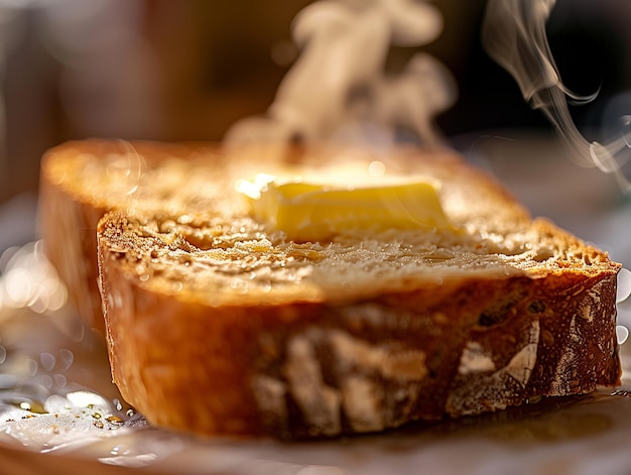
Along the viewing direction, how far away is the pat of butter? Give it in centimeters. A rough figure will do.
22
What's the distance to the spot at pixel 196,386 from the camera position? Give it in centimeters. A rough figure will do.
18
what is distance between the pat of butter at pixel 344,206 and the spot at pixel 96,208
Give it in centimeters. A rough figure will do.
6
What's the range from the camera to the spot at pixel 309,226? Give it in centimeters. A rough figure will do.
22
